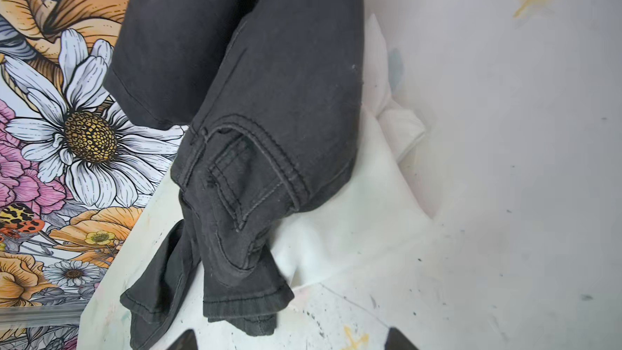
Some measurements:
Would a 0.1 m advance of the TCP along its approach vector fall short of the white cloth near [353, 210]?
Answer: no
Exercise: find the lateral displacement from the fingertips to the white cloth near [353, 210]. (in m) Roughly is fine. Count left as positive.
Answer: -0.04
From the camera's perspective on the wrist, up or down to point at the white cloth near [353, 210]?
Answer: up
